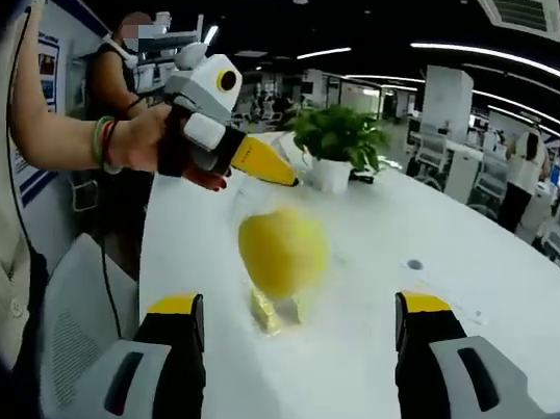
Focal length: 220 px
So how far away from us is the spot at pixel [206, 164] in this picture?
About 176 mm.
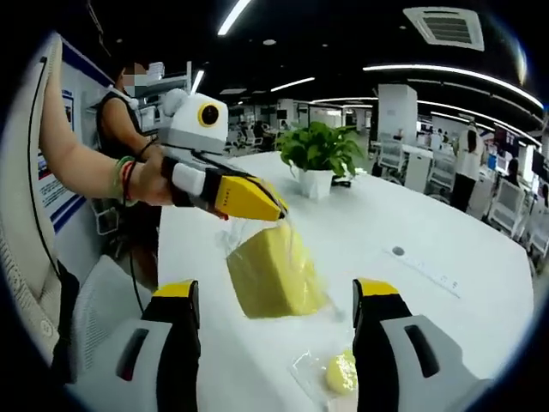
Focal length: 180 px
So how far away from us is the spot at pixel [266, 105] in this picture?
About 5735 mm.
